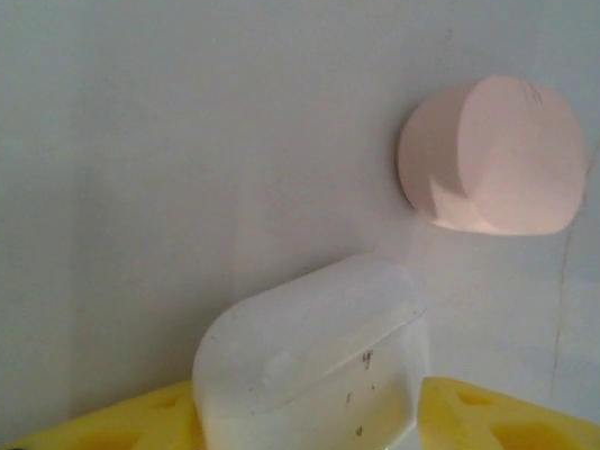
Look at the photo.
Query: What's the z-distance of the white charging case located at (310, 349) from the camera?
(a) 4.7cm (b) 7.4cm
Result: b
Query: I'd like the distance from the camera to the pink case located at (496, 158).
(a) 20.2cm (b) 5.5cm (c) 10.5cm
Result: c
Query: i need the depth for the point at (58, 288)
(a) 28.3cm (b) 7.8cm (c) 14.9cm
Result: b
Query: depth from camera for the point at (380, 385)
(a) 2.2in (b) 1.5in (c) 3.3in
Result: c
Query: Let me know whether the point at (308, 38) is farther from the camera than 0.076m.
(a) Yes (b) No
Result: a
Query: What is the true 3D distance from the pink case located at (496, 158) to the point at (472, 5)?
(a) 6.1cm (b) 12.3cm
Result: a
